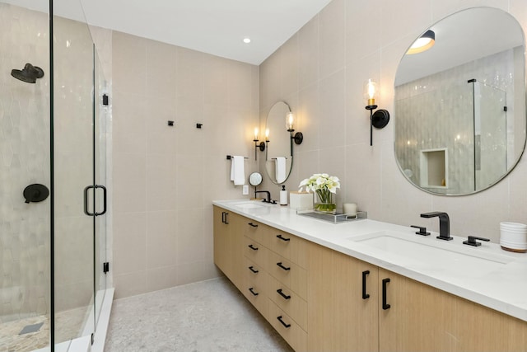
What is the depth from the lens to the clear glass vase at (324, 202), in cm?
188.7
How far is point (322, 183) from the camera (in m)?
1.831
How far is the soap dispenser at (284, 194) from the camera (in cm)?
250.8
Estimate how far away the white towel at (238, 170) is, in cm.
297.7
